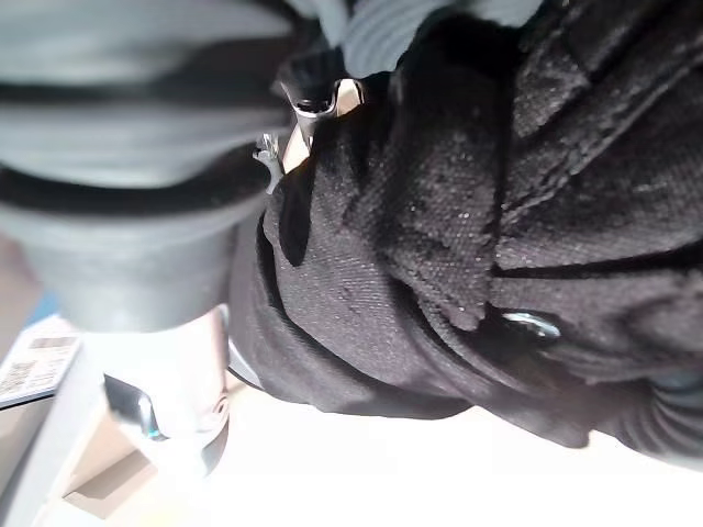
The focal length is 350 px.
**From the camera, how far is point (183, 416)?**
118 millimeters.

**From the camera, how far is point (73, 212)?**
64 millimeters.

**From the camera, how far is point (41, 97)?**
50 millimeters.

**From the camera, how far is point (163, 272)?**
80 millimeters.

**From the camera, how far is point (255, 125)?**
64 millimeters.

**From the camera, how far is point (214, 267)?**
86 millimeters.

